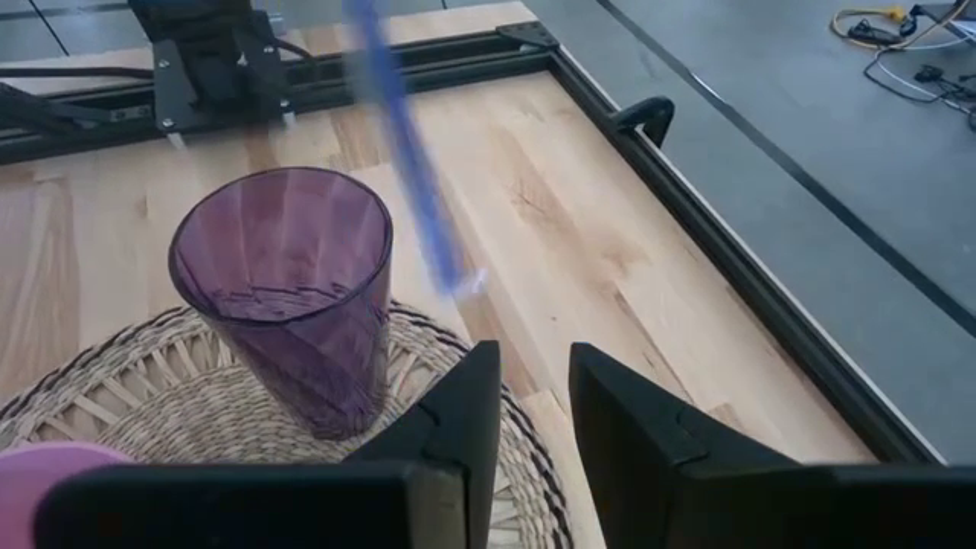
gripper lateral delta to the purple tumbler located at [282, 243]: left by 115 mm
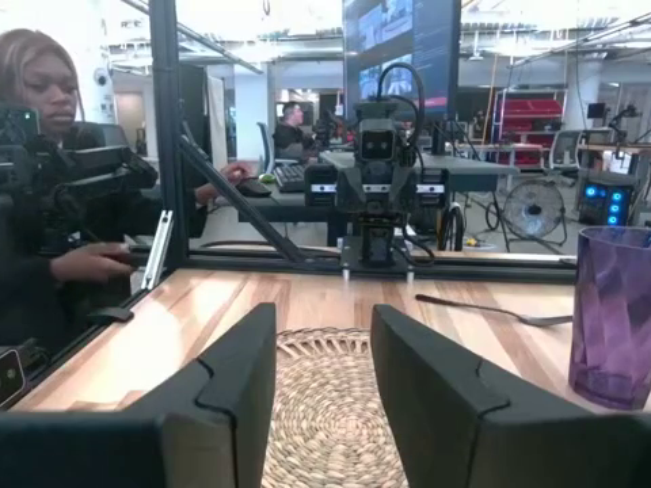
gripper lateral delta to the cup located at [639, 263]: right by 279 mm
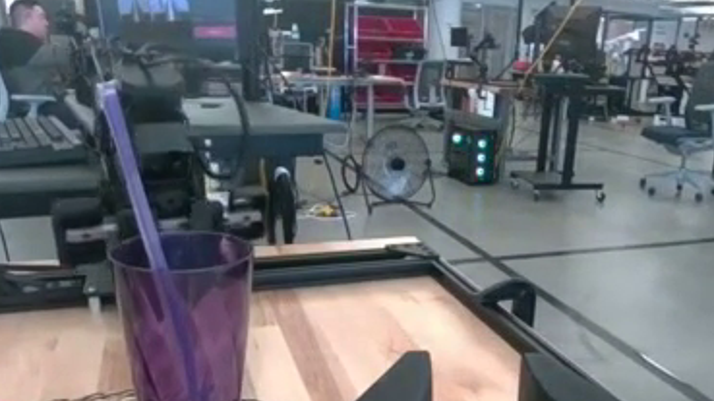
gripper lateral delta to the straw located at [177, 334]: left by 157 mm
